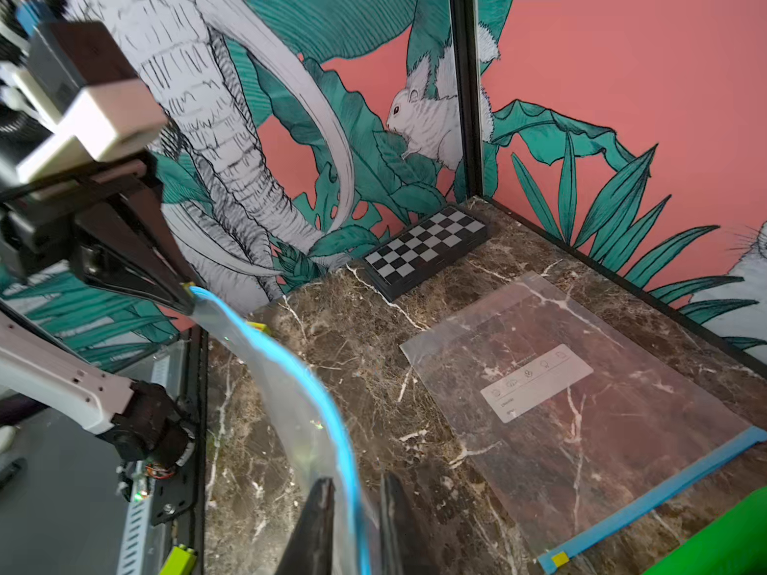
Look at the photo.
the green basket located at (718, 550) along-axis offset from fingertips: 7.9 centimeters
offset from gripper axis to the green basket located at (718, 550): 26.6 centimeters right, 17.0 centimeters down
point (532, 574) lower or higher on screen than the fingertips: lower
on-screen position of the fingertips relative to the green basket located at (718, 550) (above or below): above
